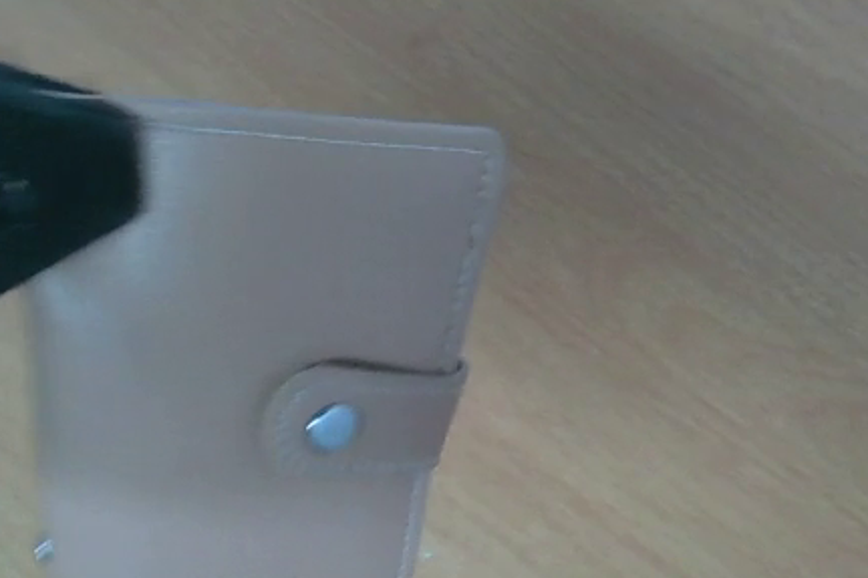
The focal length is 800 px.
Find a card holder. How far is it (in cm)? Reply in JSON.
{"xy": [250, 373], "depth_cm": 13.2}
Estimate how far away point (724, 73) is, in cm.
33.7
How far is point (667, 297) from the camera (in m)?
0.323
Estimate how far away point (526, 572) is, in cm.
31.0
